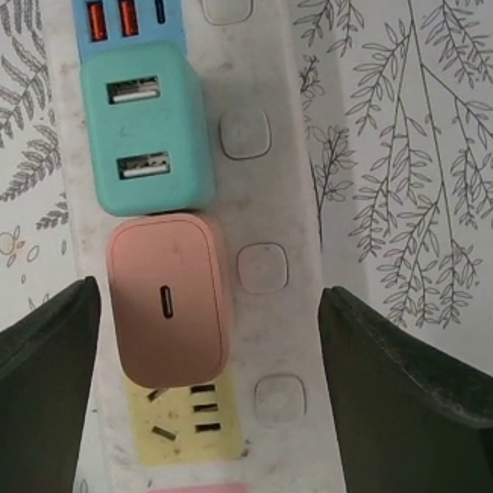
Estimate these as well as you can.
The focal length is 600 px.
Sliding the camera sideways to centre the teal plug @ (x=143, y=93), which way should it move, left or right?
=> left
If the right half of the photo were blacked out, could you still see the teal plug?
=> yes
